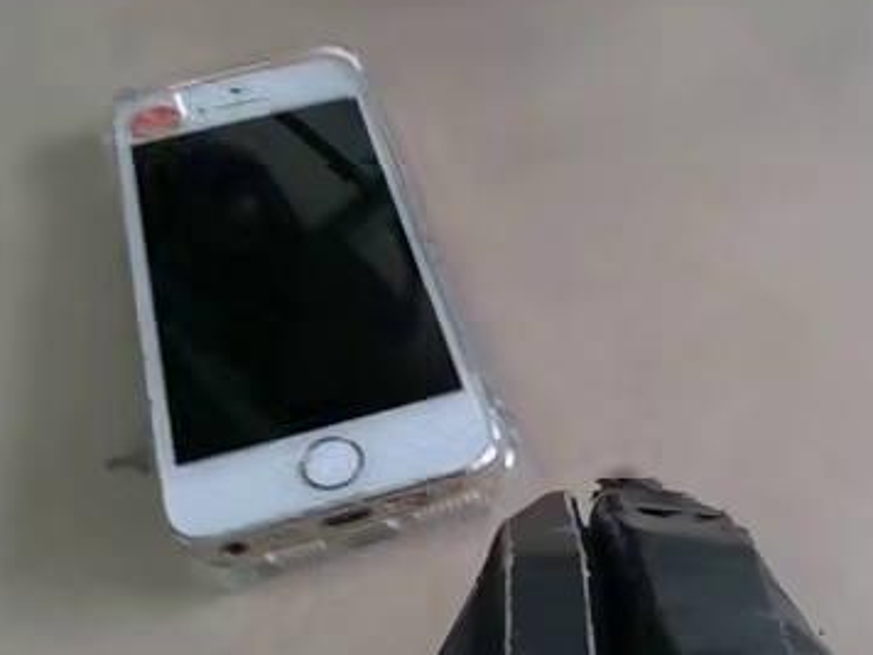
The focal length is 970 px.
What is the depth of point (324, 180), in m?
0.20
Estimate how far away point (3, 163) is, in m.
0.22
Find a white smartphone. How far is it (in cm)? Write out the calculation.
Location: (317, 391)
Endpoints: (142, 340), (436, 269)
Size in the image = sqrt((436 - 142)^2 + (340 - 269)^2) = 302 px
Physical size ≈ 5.6 cm
Depth = focal length * physical size / size in the image = 970 * 5.6 / 302 = 18.0 cm
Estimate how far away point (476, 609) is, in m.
0.07
